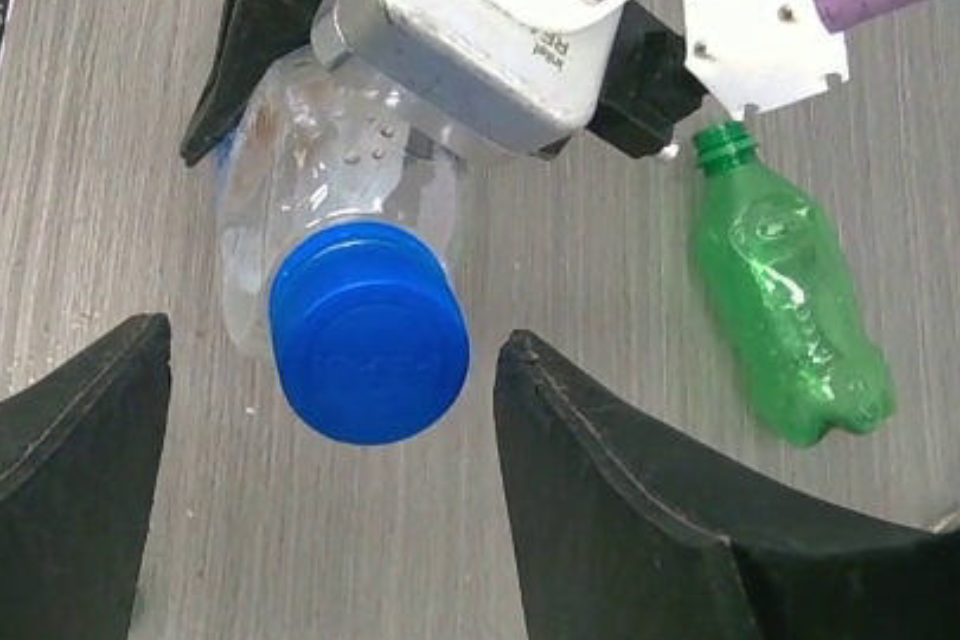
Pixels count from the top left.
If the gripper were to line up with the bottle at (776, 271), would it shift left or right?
Right
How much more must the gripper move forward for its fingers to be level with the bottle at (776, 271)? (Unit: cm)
Approx. 18.2 cm
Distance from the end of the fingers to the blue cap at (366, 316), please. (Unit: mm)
Approx. 13 mm
